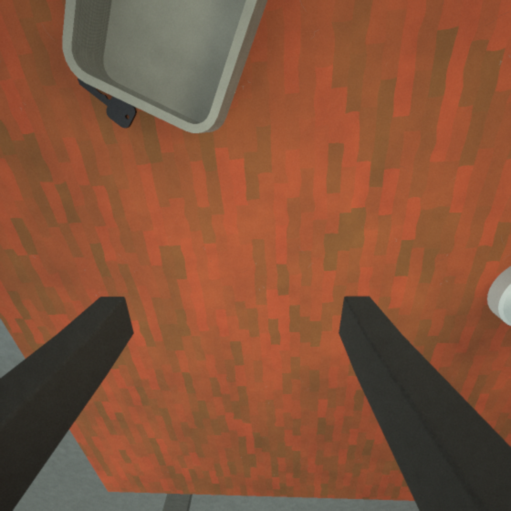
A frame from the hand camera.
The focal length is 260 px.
**Question:** to point at the key how must the gripper move in left right and up down
a. right: 12.6 centimeters; up: 8.9 centimeters b. left: 12.6 centimeters; up: 8.9 centimeters c. right: 12.6 centimeters; down: 8.9 centimeters d. left: 12.6 centimeters; down: 8.9 centimeters
**Answer:** b.

**Question:** Need the left-right offset of pixel column 471, row 54 wrt the fingertips.
a. left: 18.3 centimeters b. right: 18.3 centimeters
**Answer:** b.

**Question:** in gripper frame, up/down to pixel column 471, row 54?
a. up: 12.6 centimeters b. down: 12.6 centimeters
**Answer:** a.

**Question:** What's the offset between my fingertips and pixel column 459, row 387, per axis of my own frame?
a. left: 30.3 centimeters; up: 26.9 centimeters; forward: 19.2 centimeters b. right: 30.3 centimeters; down: 26.9 centimeters; forward: 19.2 centimeters c. left: 30.3 centimeters; down: 26.9 centimeters; forward: 19.2 centimeters d. right: 30.3 centimeters; up: 26.9 centimeters; forward: 19.2 centimeters
**Answer:** b.

**Question:** Pixel column 199, row 255: nearer than 40 centimeters to the end effector's fingertips?
a. No b. Yes
**Answer:** b.

